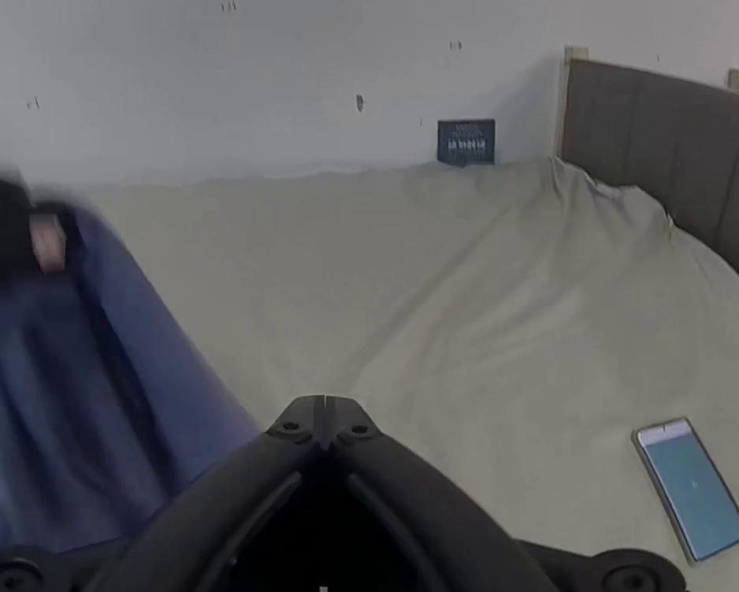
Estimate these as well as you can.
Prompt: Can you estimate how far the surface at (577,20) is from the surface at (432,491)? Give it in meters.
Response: about 1.43 m

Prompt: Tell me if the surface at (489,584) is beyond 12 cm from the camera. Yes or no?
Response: no

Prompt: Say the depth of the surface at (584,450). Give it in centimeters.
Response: about 41 cm

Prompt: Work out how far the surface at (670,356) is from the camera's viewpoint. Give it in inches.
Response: about 19 in

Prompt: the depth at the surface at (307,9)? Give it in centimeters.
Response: about 98 cm

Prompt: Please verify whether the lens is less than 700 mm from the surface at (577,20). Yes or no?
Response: no

